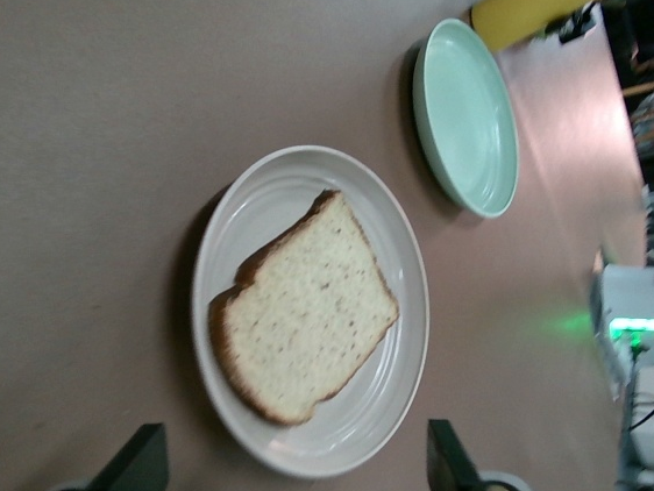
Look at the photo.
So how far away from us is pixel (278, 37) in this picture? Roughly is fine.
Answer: 313 millimeters.
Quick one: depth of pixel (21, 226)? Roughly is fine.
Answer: 187 millimeters.
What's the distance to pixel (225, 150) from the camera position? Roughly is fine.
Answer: 267 millimeters.
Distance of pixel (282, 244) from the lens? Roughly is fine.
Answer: 273 millimeters.
